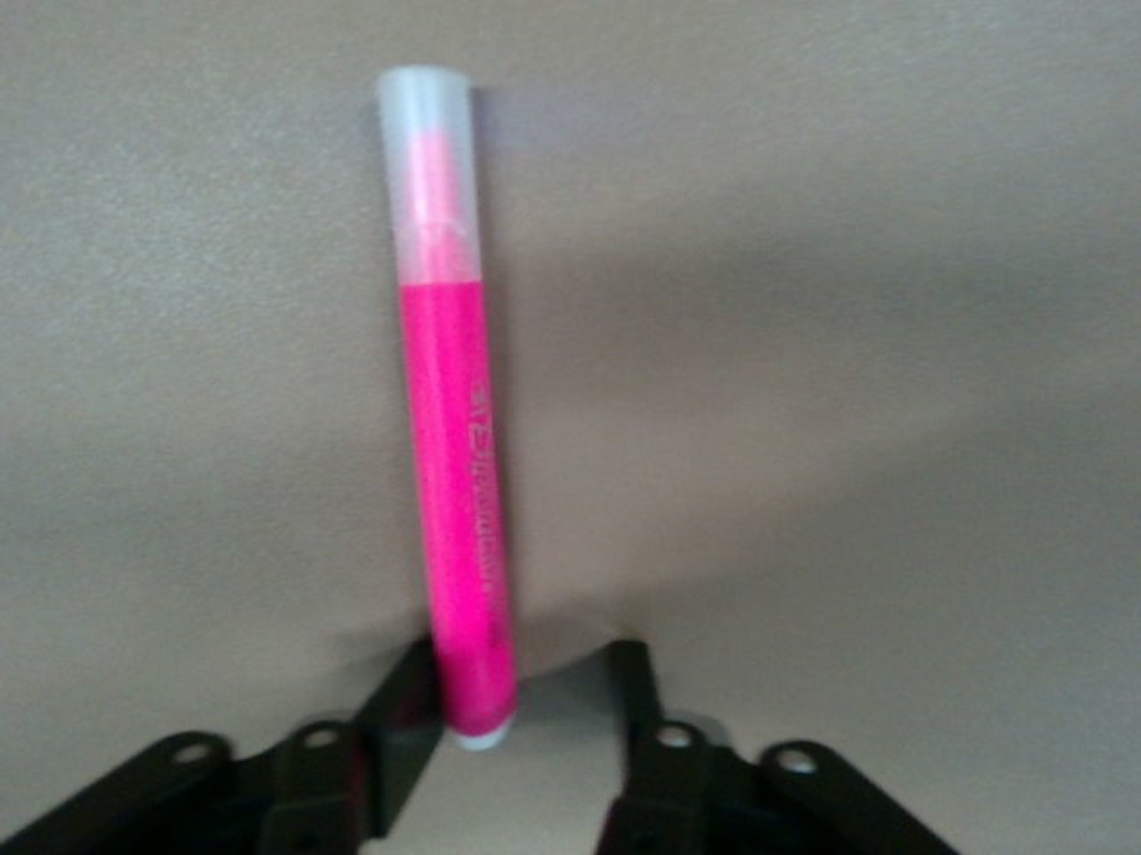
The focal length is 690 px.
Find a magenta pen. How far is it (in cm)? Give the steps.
Location: (455, 481)
Edges: (421, 66), (489, 744)
Size in the image = sqrt((489 - 421)**2 + (744 - 66)**2) = 681 px
Actual size ~ 12.9 cm
Depth = focal length * actual size / size in the image = 690 * 12.9 / 681 = 13.1 cm
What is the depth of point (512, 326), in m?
0.14
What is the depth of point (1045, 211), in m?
0.13
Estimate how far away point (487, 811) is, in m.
0.16
